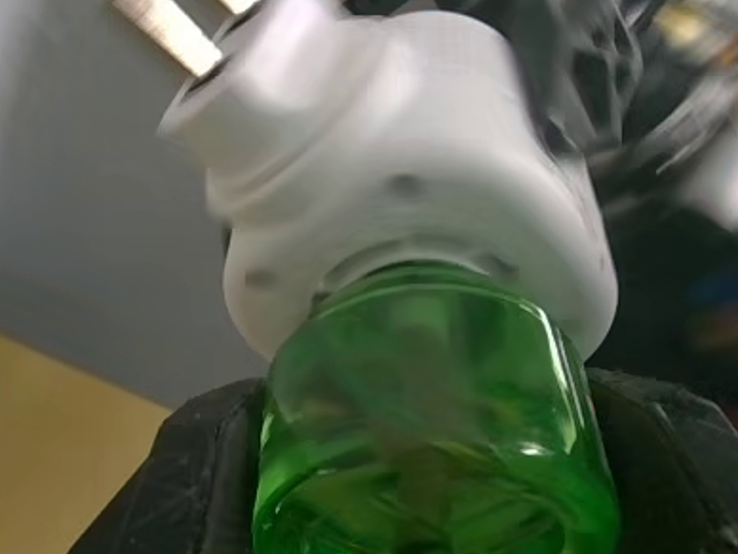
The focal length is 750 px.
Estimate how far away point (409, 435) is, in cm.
7.8
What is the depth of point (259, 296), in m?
0.107
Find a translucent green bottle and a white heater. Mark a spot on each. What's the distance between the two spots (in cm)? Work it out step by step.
Translucent green bottle: pixel (425, 467), depth ~ 7.9 cm
White heater: pixel (387, 158), depth ~ 9.4 cm
Offset across the image ~ 3.6 cm
Depth offset = 9.4 - 7.9 = 1.5 cm
Total distance = sqrt(offset across the image**2 + depth offset**2) = sqrt(3.6**2 + 1.5**2) = 3.9 cm
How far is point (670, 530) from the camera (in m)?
0.072
